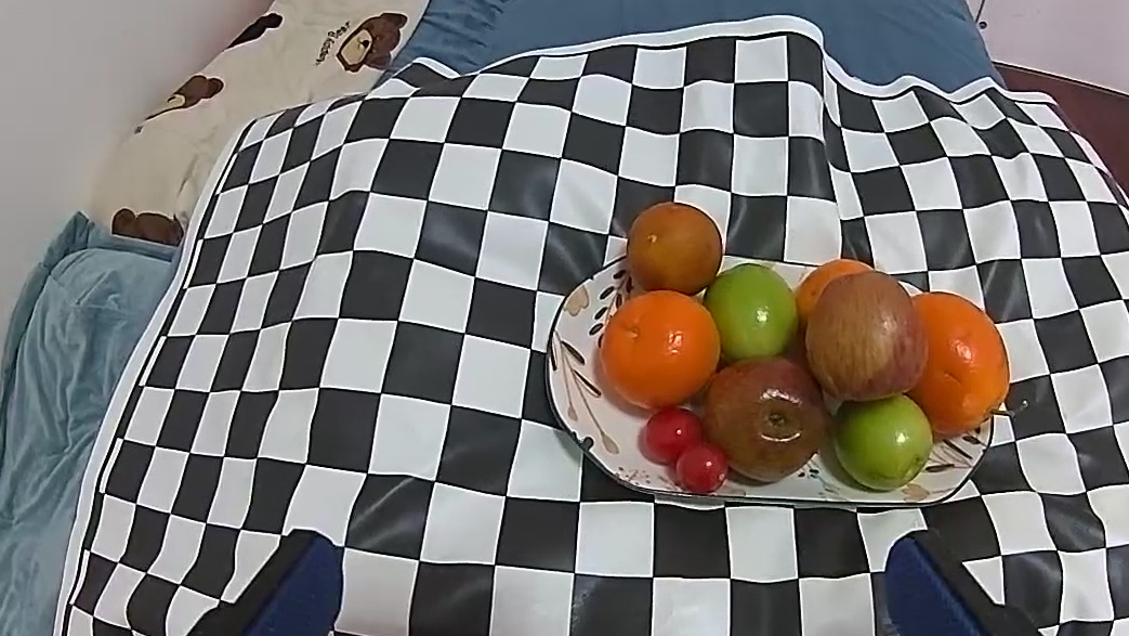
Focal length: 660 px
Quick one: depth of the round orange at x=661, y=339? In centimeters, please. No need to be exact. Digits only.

36

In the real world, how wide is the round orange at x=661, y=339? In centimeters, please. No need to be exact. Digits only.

7

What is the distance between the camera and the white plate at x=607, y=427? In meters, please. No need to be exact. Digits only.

0.38

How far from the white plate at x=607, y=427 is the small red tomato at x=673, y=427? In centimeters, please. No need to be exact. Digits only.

4

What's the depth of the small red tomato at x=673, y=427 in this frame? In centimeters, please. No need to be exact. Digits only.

35

